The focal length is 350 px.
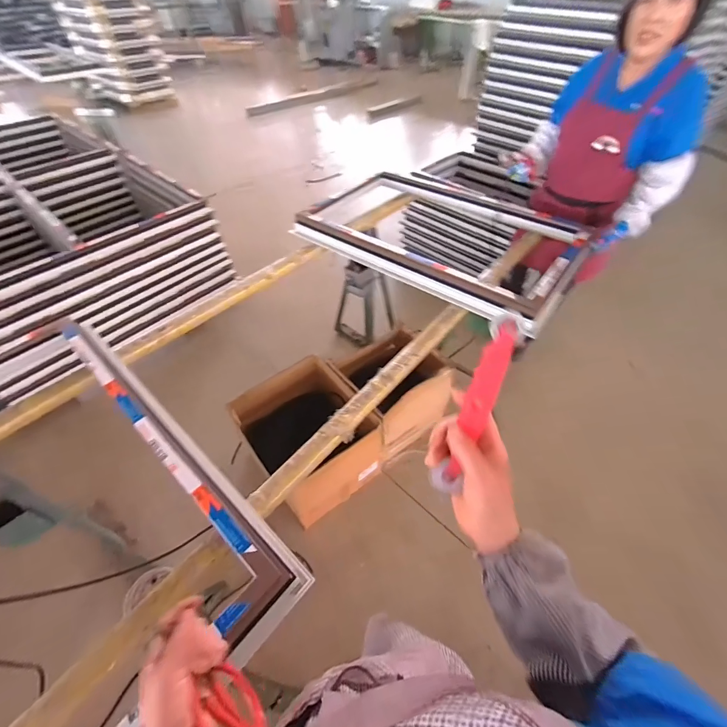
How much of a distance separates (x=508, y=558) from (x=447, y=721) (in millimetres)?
133

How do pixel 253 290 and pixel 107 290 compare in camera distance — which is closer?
pixel 253 290

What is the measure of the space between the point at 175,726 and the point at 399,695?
0.668 feet

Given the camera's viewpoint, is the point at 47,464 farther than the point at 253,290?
Yes

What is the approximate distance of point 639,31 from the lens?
100.8cm

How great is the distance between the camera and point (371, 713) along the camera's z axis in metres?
0.315

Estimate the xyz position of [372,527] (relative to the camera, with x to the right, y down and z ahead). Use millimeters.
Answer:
(42, 733, 1544)

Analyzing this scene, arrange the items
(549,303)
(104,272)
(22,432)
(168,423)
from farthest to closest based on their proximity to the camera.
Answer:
(104,272) → (22,432) → (549,303) → (168,423)

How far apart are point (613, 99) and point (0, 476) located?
2.243 metres

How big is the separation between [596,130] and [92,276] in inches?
94.01

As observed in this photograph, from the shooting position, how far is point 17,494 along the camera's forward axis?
41.97 inches

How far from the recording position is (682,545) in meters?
1.195

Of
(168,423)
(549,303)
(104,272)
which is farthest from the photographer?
(104,272)

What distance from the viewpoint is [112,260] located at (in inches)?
73.21

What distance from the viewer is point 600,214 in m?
1.406

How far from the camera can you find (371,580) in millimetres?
1239

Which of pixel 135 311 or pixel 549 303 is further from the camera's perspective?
pixel 135 311

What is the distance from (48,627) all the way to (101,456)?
855 millimetres

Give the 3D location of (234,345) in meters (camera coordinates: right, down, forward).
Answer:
(-0.990, -0.137, 2.645)

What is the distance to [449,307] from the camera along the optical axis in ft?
3.759

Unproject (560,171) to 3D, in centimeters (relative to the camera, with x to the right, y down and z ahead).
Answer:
(83.4, -81.3, 145.8)

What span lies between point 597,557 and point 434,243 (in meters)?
2.076

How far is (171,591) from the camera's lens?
60.8 centimetres
